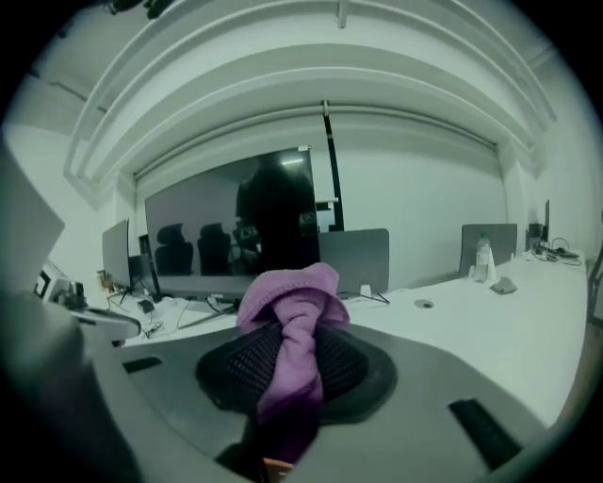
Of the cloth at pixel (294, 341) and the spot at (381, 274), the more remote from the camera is the spot at (381, 274).
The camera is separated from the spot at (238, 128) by 70.1 centimeters.
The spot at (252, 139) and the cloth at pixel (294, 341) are 97.9 centimeters apart.
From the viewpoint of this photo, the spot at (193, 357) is 4.1 centimeters away.
